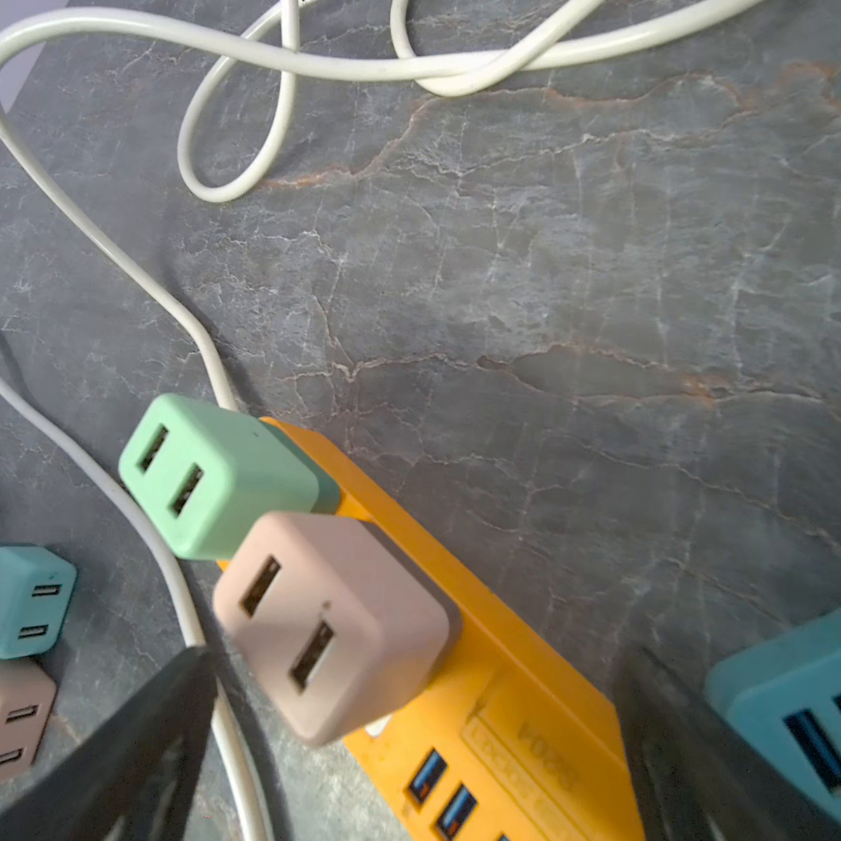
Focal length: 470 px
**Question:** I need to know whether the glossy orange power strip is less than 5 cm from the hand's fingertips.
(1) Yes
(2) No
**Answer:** 1

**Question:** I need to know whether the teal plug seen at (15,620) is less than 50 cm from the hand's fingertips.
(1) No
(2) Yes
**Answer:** 2

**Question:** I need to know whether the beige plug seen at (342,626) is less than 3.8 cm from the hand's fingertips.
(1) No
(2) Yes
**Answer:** 2

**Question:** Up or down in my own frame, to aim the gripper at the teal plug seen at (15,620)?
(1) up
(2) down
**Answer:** 2

